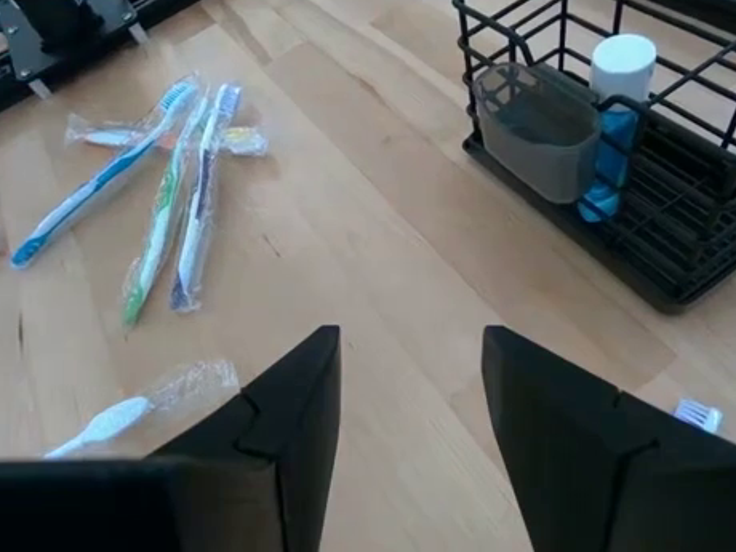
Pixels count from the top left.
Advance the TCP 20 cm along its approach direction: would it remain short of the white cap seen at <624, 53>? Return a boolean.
false
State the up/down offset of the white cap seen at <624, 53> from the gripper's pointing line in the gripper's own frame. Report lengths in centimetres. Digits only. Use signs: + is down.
-6.0
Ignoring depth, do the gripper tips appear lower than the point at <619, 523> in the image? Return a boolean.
false
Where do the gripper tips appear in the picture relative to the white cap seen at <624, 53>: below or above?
below
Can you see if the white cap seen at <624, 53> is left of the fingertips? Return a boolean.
false
